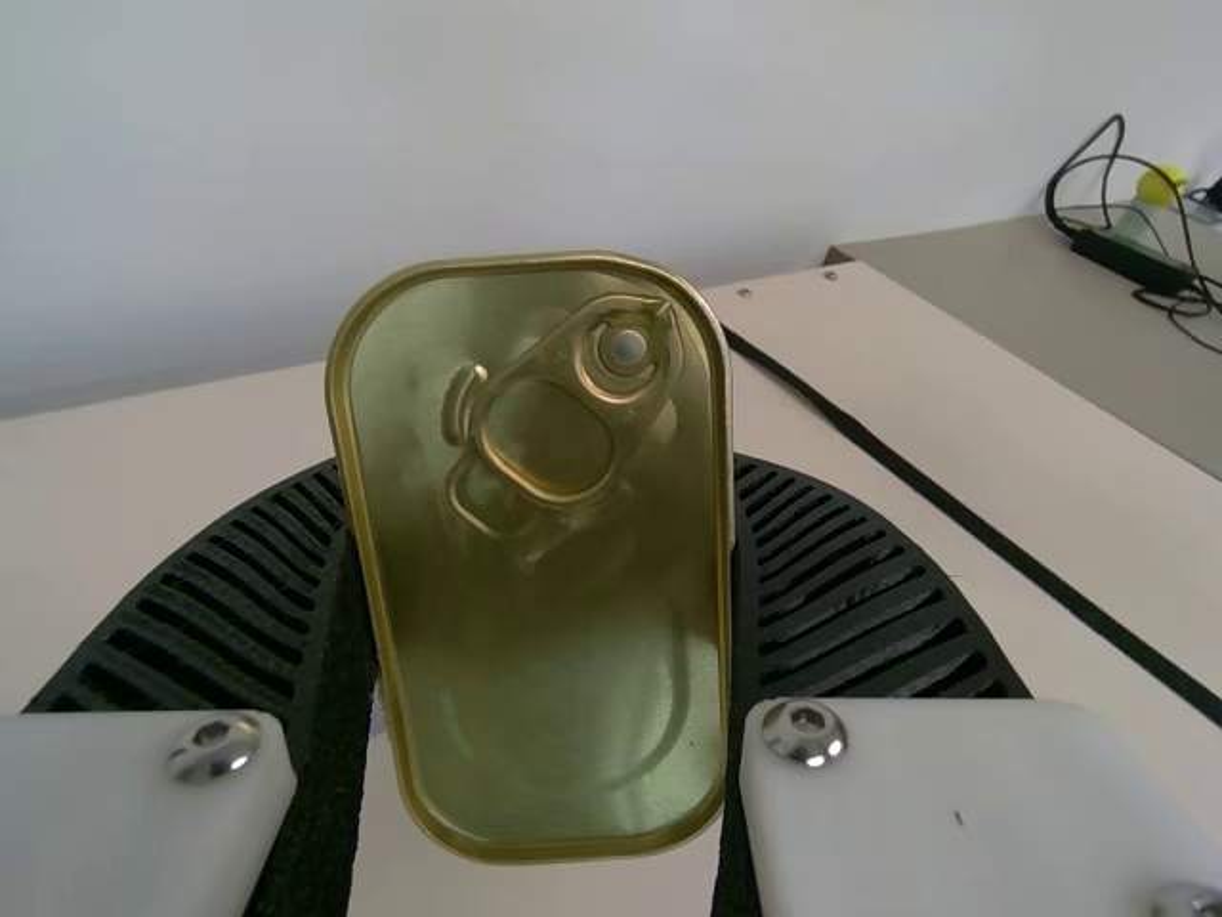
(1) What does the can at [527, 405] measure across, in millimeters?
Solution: Around 51mm across.
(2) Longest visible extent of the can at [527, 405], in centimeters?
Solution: Roughly 8.6cm at its longest.
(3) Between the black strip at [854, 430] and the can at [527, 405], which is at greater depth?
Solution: That would be the black strip.
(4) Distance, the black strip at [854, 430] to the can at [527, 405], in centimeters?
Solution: Best guess: 47.8cm.
